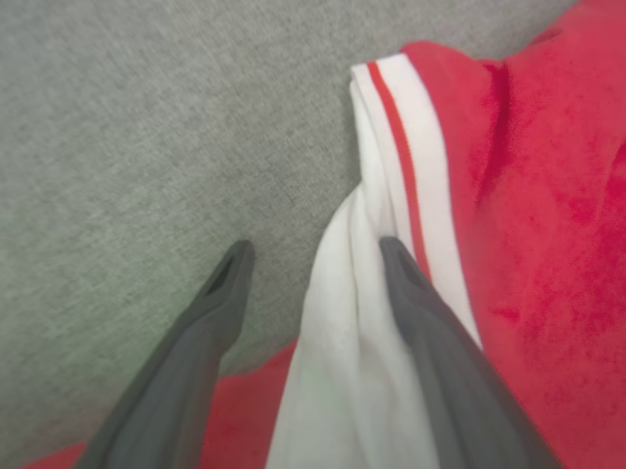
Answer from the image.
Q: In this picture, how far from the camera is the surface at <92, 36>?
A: Approximately 103 millimetres.
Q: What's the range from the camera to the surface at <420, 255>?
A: I'd say 98 millimetres.
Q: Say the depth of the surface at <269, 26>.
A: About 108 millimetres.
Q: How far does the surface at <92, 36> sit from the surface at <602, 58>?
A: Just about 162 millimetres.
